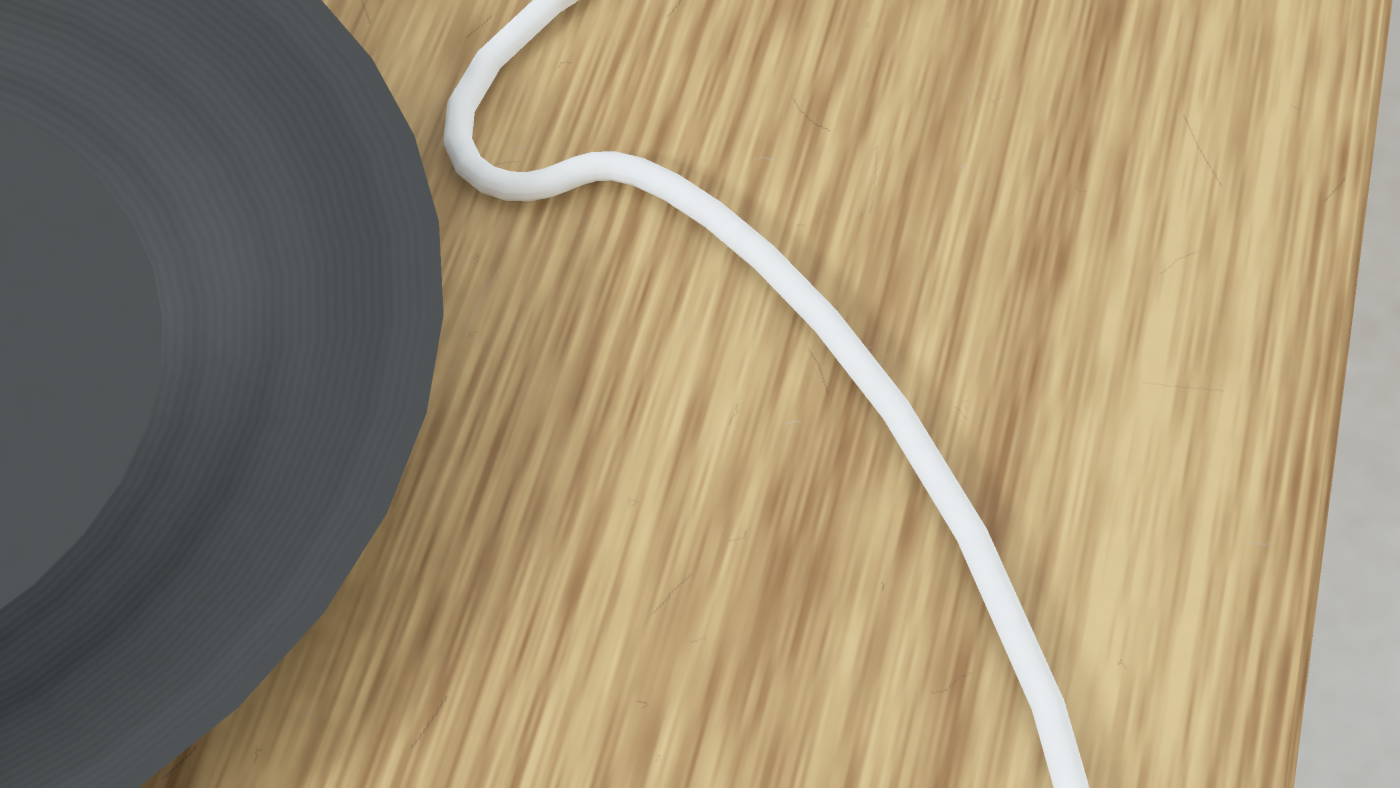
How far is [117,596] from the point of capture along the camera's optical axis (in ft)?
1.499

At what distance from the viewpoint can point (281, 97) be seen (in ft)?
1.695

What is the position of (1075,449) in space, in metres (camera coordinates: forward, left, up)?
(0.490, -0.069, -0.010)

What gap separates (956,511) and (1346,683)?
0.800m

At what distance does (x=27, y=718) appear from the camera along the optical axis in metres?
0.439

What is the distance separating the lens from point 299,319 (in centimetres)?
48.9

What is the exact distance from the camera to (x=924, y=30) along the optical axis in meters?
0.552

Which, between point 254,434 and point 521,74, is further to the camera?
point 521,74

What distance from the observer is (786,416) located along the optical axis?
493 mm

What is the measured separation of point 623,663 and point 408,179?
0.103 metres

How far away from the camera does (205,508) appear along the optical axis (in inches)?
18.37

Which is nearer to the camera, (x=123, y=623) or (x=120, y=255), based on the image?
(x=123, y=623)

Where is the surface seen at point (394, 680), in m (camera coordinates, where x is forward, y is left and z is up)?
(0.459, 0.053, -0.049)

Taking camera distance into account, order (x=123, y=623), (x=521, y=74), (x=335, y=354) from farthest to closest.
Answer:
(x=521, y=74)
(x=335, y=354)
(x=123, y=623)

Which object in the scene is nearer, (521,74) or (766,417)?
(766,417)

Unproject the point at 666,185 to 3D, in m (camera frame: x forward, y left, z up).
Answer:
(0.519, 0.007, 0.041)

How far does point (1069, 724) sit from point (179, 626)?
15.1 centimetres

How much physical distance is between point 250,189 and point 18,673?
0.110 m

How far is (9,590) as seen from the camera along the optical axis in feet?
1.521

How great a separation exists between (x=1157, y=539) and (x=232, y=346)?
173 mm

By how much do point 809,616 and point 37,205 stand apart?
6.80 inches

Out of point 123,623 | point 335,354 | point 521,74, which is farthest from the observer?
point 521,74

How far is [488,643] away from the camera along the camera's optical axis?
1.520ft
